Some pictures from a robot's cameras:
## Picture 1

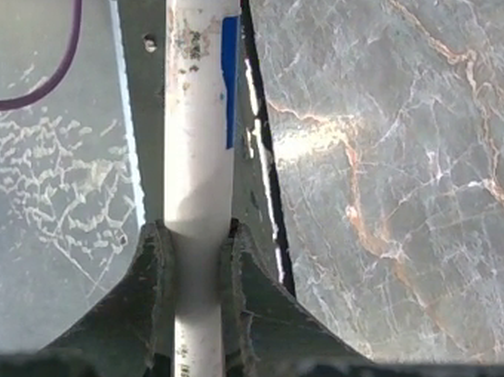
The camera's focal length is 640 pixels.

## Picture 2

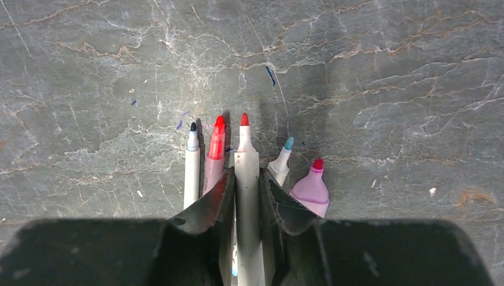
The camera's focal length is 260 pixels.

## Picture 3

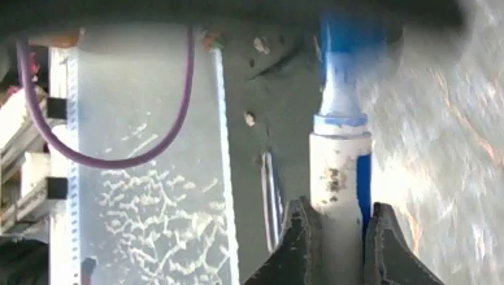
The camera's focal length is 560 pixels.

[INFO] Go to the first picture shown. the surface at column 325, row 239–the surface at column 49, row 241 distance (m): 0.299
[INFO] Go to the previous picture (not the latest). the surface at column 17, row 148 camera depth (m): 0.189
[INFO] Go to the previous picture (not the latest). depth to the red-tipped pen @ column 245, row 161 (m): 0.125
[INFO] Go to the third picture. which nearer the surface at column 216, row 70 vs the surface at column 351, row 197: surface at column 351, row 197
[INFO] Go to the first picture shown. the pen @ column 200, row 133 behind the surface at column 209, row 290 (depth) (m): 0.027
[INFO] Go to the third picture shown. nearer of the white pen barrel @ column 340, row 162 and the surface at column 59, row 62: white pen barrel @ column 340, row 162
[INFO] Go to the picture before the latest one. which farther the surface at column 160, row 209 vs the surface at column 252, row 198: surface at column 160, row 209
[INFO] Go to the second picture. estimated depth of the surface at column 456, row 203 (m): 0.149
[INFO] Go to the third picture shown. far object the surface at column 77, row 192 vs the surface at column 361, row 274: surface at column 77, row 192
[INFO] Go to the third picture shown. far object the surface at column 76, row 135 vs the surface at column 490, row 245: surface at column 76, row 135
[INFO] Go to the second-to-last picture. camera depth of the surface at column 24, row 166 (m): 0.194
